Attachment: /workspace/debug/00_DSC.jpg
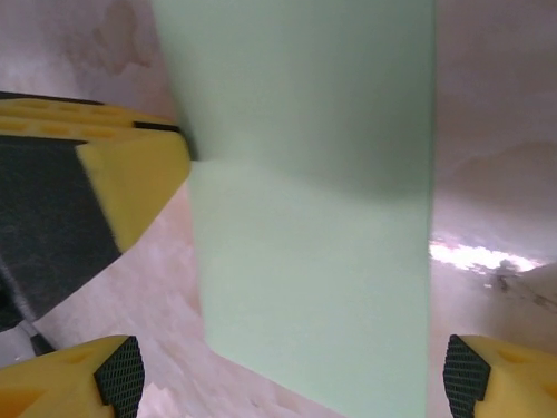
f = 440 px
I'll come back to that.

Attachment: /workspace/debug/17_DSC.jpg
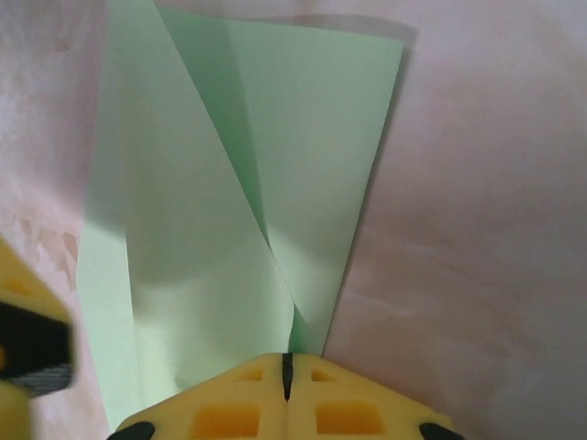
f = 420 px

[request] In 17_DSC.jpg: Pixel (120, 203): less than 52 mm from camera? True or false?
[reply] False
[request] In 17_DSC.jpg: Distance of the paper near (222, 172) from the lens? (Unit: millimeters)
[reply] Approx. 103 mm
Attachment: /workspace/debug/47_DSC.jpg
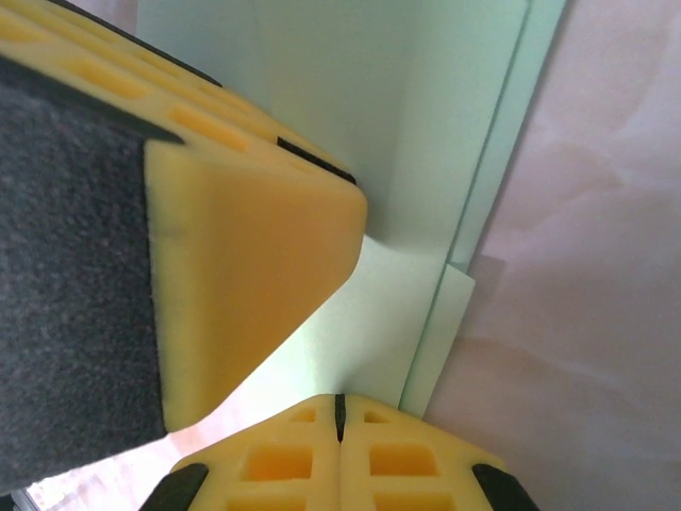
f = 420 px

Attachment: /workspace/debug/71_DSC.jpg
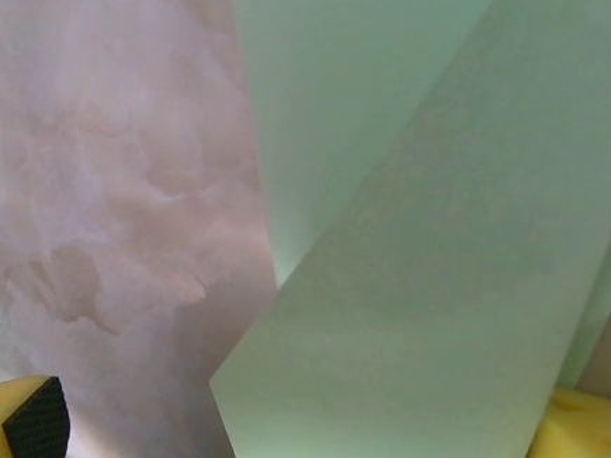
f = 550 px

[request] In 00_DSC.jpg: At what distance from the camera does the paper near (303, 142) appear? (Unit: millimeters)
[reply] Approx. 118 mm
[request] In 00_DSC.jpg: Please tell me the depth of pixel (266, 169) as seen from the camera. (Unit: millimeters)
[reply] Approx. 132 mm
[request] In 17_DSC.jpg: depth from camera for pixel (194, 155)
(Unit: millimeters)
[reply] Approx. 108 mm
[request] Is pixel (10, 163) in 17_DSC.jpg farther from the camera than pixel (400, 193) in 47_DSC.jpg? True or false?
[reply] True
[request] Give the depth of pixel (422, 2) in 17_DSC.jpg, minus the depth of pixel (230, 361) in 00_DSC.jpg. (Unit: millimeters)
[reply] -119 mm
